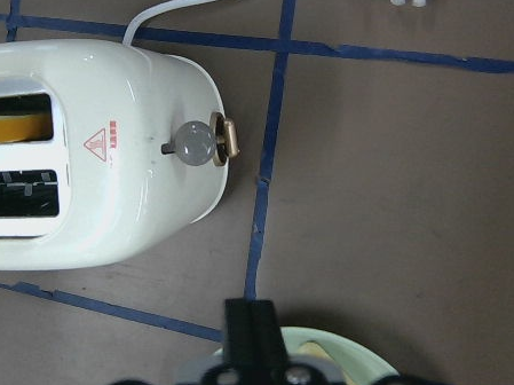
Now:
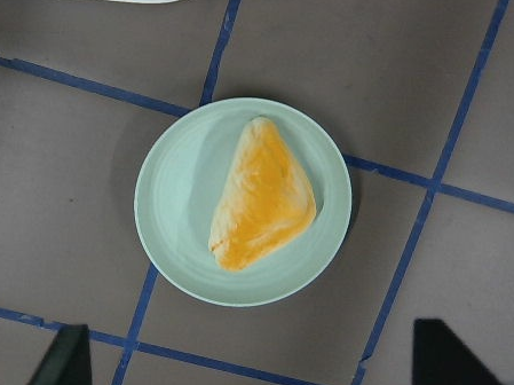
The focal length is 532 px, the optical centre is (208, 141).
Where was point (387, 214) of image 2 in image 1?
out of view
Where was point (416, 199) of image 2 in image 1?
out of view
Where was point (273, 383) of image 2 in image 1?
out of view
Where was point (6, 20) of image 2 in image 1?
hidden
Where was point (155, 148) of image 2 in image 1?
out of view
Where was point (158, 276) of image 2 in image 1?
out of view
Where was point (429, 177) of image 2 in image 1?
out of view
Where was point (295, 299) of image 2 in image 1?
out of view
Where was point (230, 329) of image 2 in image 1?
out of view
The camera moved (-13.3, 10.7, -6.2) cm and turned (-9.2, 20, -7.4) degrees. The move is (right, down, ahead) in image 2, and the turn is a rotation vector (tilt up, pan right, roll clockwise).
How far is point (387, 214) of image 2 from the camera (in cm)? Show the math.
Match in image 1: out of view, so can't triangulate
Depth by eye ≈ 52.0 cm
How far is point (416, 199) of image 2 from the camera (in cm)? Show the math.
Match in image 1: out of view, so can't triangulate
Depth by eye ≈ 51.9 cm
